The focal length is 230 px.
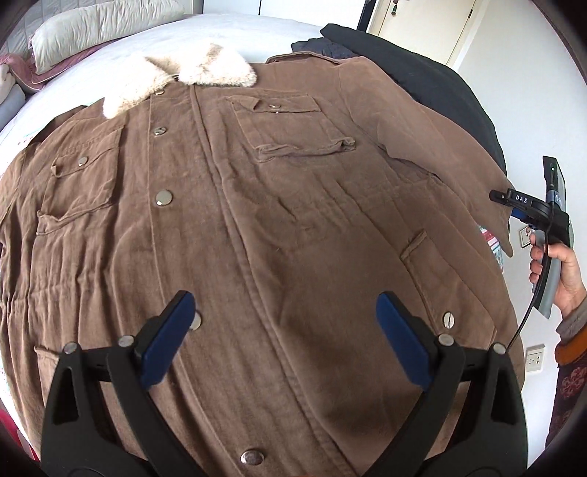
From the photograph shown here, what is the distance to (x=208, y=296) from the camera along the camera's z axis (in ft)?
0.49

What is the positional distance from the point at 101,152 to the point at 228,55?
274mm

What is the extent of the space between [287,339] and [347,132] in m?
0.26

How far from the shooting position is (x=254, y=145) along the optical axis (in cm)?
22.6

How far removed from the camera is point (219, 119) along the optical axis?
25.3cm

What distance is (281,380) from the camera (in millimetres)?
127

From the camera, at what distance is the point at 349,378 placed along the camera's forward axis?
129 millimetres

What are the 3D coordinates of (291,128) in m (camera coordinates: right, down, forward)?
(0.008, -0.128, 0.254)

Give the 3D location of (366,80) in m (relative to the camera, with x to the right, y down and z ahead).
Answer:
(0.137, -0.254, 0.294)

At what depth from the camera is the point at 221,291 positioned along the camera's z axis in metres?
0.15

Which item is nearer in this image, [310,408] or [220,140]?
[310,408]

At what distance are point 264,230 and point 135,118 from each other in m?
0.26

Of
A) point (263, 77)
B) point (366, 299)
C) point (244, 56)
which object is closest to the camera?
point (366, 299)

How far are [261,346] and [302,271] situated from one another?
0.205ft

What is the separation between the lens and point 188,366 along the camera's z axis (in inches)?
4.83

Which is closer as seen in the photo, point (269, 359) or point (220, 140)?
point (269, 359)

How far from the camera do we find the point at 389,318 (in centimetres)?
8.9

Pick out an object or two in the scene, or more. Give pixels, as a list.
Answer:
- white bed [91, 84]
